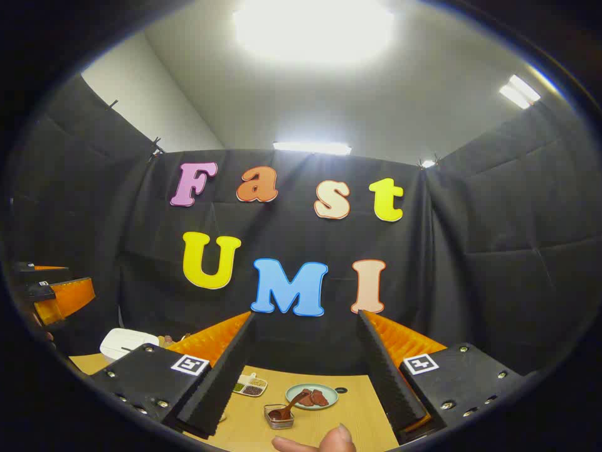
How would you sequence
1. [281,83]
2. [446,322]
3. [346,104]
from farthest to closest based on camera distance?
[346,104], [281,83], [446,322]

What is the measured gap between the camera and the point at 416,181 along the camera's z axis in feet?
3.395

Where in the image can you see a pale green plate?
(310,407)

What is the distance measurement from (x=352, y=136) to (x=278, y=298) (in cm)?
269.9

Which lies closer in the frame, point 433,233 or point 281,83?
point 433,233

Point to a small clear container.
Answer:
[279,417]

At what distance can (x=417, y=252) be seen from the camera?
899 mm

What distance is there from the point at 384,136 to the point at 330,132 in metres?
0.785

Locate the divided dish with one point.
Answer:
(251,385)

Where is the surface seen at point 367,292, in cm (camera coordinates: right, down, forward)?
(30.8, 35.3, 85.9)

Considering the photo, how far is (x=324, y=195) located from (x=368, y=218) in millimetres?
262

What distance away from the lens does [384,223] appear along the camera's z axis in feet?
3.171

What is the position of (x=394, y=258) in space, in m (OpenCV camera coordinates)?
(0.460, 0.182, 0.902)

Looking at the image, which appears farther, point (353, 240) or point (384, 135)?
point (384, 135)

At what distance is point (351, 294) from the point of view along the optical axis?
0.863 metres

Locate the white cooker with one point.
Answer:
(125, 342)

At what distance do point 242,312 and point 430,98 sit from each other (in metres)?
2.902

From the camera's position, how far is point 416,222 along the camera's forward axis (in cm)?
95.3

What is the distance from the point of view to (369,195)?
1021 mm

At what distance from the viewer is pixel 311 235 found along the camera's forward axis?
95.8 cm

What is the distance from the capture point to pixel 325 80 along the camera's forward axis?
5.365ft
